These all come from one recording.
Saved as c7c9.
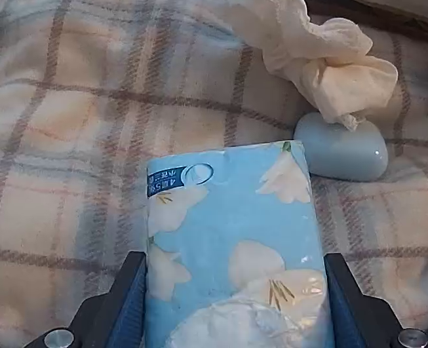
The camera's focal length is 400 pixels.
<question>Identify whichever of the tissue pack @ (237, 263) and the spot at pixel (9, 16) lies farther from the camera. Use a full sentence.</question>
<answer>Given the tissue pack @ (237, 263) and the spot at pixel (9, 16), the farther one from the lens is the spot at pixel (9, 16).</answer>
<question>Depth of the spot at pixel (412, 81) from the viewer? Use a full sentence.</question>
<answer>From the lens, the spot at pixel (412, 81) is about 8.8 inches away.</answer>
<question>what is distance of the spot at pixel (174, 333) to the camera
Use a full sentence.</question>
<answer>The spot at pixel (174, 333) is at a depth of 3.8 inches.</answer>
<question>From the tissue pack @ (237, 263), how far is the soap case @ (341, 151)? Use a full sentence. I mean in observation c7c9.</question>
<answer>The vector from the tissue pack @ (237, 263) to the soap case @ (341, 151) has a length of 4.1 inches.</answer>
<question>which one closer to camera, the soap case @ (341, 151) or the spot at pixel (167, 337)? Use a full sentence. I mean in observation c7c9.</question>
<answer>Weighing the soap case @ (341, 151) against the spot at pixel (167, 337) for camera distance, the nearer is the spot at pixel (167, 337).</answer>
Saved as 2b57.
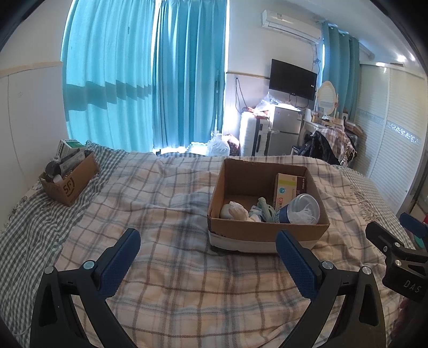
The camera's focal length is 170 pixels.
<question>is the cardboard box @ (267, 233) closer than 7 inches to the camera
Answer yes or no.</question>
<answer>No</answer>
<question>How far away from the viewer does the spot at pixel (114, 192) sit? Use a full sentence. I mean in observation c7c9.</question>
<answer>Measured from the camera, the spot at pixel (114, 192) is 6.9 inches away.</answer>
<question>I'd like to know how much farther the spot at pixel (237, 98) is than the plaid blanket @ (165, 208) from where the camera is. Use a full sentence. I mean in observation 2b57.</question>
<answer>The front-to-back separation from the plaid blanket @ (165, 208) back to the spot at pixel (237, 98) is 62.7 inches.</answer>
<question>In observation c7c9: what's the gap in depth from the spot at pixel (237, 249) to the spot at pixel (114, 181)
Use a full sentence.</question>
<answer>The spot at pixel (114, 181) sits deeper in the scene than the spot at pixel (237, 249), by 2.8 inches.</answer>
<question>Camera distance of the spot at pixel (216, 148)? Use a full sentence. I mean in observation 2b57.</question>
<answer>The spot at pixel (216, 148) has a depth from the camera of 65.9 inches.</answer>
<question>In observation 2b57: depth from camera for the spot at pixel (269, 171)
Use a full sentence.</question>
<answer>The range from the camera to the spot at pixel (269, 171) is 15.5 inches.</answer>
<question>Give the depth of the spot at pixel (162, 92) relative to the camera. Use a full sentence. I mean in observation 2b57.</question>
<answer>The depth of the spot at pixel (162, 92) is 76.4 inches.</answer>
